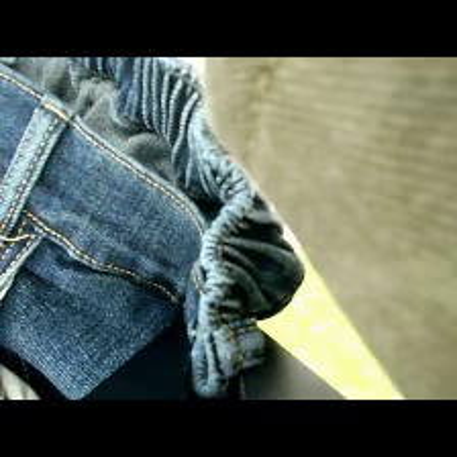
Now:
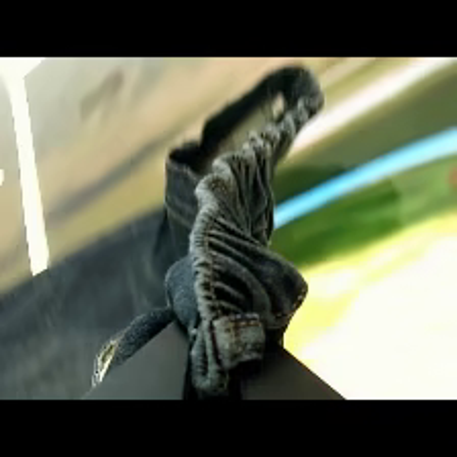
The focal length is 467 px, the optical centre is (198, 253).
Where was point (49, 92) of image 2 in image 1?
out of view
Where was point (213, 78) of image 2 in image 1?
out of view
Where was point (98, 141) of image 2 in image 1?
out of view
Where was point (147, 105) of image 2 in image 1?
out of view
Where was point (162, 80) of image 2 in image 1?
out of view
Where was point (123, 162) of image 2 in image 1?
out of view
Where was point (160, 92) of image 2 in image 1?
out of view
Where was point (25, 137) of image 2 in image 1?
out of view
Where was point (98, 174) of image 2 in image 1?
out of view
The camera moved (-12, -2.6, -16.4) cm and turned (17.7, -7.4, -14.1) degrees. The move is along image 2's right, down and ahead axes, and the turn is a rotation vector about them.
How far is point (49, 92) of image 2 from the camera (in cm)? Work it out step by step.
In image 1: out of view, so can't triangulate
Depth by eye ≈ 69.5 cm
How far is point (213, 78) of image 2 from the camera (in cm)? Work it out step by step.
In image 1: out of view, so can't triangulate
Depth by eye ≈ 54.0 cm
